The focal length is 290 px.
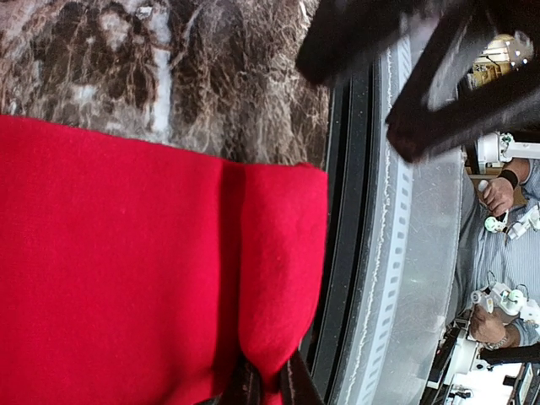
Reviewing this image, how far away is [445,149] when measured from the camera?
5.7 centimetres

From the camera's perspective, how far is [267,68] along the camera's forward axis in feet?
0.324

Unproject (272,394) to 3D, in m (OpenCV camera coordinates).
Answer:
(0.003, 0.055, 0.071)

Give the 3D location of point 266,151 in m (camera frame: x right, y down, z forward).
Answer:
(0.001, -0.018, 0.100)

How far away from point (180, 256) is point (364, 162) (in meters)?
0.123

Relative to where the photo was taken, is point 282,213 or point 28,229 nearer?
point 28,229

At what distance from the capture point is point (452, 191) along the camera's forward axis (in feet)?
1.269

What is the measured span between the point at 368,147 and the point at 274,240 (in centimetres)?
11.3

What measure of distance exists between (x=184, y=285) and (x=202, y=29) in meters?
0.076

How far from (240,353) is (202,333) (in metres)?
0.015

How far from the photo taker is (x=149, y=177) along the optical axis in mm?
64

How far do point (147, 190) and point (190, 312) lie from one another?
3.4 cm

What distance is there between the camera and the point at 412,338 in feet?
0.876

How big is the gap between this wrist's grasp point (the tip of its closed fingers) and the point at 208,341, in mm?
26

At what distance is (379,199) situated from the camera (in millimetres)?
167

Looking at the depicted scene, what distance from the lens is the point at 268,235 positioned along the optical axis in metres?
0.075

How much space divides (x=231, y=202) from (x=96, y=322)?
48 millimetres

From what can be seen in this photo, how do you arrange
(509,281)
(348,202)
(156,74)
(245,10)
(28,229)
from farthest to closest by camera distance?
1. (509,281)
2. (348,202)
3. (245,10)
4. (156,74)
5. (28,229)

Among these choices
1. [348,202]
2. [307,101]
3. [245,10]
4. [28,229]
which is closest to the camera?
[28,229]

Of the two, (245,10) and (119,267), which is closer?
(119,267)

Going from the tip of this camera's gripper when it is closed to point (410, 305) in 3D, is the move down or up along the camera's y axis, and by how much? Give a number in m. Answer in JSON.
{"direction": "down", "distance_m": 0.046}

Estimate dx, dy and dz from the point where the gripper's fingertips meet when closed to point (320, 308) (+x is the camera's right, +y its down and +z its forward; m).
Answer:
(0.025, -0.001, 0.042)

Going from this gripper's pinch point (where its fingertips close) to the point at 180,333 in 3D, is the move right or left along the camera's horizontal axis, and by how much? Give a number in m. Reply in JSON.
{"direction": "left", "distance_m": 0.024}

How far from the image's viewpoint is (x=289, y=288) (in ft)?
0.247

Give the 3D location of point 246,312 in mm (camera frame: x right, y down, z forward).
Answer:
(-5, 30, 76)

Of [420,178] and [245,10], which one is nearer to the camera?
[245,10]

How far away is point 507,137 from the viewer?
0.625 m
